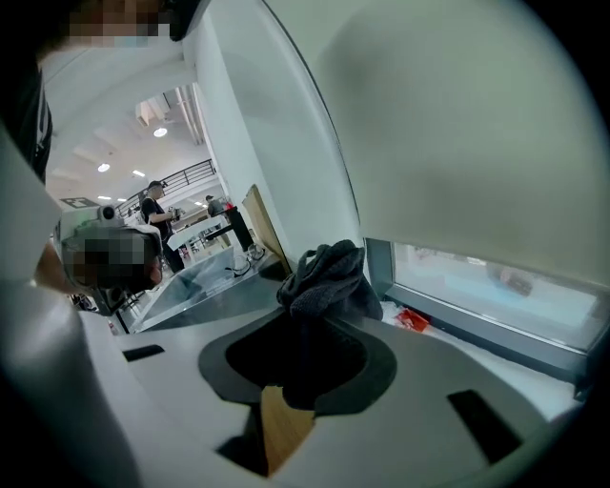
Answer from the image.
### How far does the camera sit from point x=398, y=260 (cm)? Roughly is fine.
~56 centimeters.

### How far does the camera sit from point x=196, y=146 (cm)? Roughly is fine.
~486 centimeters.

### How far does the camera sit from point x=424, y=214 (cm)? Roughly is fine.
~23 centimeters.

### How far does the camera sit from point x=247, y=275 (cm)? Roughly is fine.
~32 centimeters.

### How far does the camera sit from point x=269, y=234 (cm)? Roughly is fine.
~43 centimeters.

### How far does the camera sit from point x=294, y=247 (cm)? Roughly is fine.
~36 centimeters.

